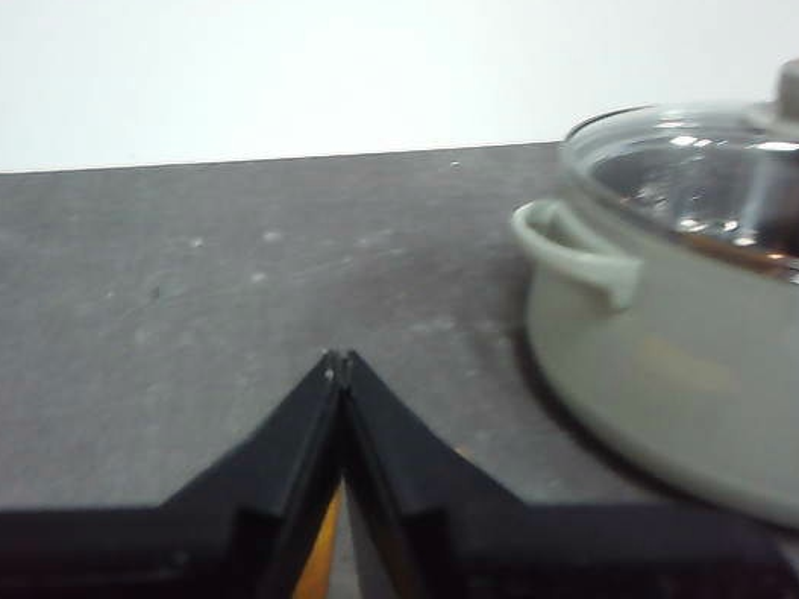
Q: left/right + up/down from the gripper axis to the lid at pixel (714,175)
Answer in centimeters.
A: Right: 23.9 centimeters; down: 4.7 centimeters.
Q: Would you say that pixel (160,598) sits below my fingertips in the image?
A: Yes.
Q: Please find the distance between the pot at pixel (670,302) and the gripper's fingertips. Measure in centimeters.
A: 22.0 centimeters.
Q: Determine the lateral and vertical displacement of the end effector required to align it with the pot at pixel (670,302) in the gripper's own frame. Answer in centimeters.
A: Right: 14.3 centimeters; down: 6.0 centimeters.
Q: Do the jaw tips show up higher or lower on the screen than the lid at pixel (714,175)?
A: Lower.
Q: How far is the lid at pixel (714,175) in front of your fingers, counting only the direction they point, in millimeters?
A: 313 millimeters.
